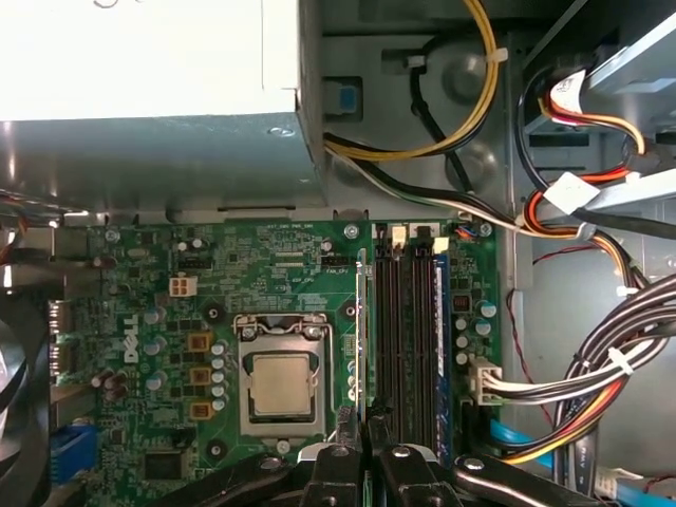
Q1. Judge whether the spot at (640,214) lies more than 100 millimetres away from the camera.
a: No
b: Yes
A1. b

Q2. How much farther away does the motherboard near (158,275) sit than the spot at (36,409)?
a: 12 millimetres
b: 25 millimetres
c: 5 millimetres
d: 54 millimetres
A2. d

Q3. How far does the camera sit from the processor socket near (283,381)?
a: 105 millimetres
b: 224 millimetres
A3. b

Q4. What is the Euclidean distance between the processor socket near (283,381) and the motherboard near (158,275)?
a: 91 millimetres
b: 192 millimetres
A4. a

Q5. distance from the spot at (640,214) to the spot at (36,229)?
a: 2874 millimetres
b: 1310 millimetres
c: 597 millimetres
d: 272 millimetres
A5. d

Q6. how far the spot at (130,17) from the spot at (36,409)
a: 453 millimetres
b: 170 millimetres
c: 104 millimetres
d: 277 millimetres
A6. b

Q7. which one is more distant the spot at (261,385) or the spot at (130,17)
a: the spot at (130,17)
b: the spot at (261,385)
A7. b

